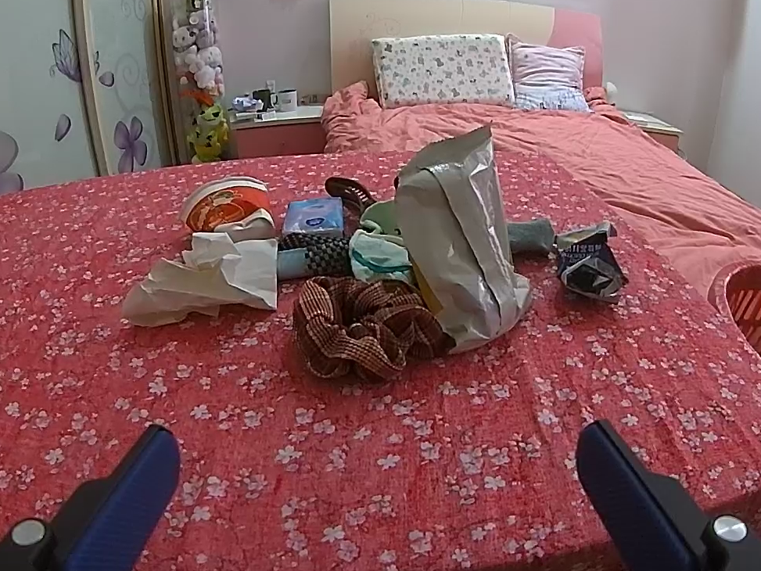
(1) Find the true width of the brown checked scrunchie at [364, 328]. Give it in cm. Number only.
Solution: 6.6
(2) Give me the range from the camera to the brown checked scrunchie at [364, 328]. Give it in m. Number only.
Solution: 0.283
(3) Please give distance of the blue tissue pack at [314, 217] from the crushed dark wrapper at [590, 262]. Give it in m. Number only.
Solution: 0.239
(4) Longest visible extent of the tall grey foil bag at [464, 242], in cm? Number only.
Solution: 13.8
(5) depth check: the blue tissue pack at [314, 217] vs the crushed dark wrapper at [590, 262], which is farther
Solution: blue tissue pack
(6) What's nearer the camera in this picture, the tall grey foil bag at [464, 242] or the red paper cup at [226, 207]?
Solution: tall grey foil bag
